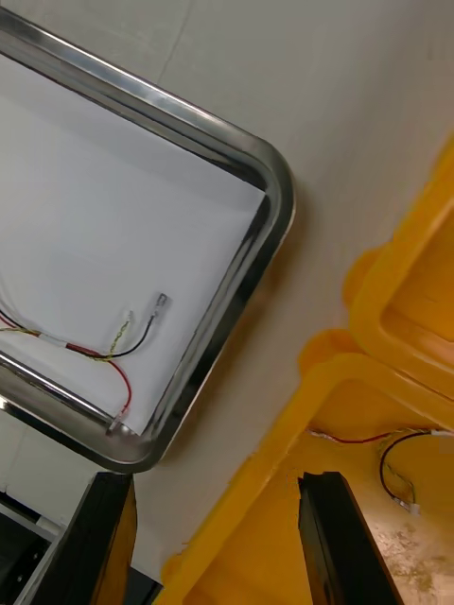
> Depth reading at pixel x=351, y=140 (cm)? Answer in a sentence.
It's roughly 22.9 centimetres from the lens.
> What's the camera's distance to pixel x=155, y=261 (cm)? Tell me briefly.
Around 26.6 centimetres.
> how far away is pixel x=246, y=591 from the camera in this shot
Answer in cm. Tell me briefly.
About 32.9 centimetres from the camera.
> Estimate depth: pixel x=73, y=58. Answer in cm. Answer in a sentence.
The camera is 21.5 centimetres from pixel x=73, y=58.
